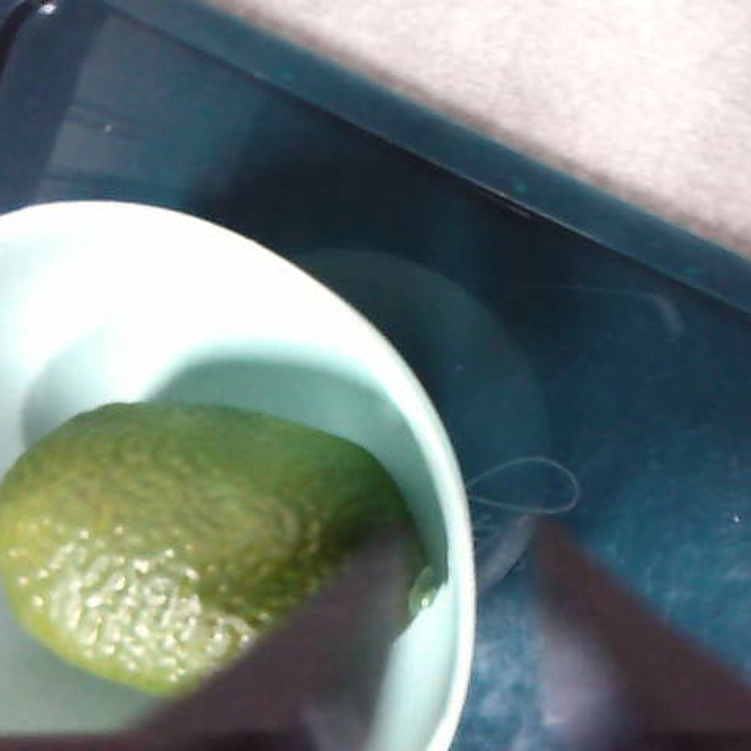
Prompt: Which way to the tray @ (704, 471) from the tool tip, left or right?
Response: right

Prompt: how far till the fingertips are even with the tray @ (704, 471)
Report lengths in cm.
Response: 2.8 cm

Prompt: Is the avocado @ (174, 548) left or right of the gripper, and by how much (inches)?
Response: left 1.8 in

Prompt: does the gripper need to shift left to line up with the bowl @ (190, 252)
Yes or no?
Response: yes

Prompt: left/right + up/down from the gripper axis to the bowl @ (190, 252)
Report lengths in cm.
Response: left 4.7 cm, up 4.8 cm

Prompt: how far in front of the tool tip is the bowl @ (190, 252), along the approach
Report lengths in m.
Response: 0.014 m

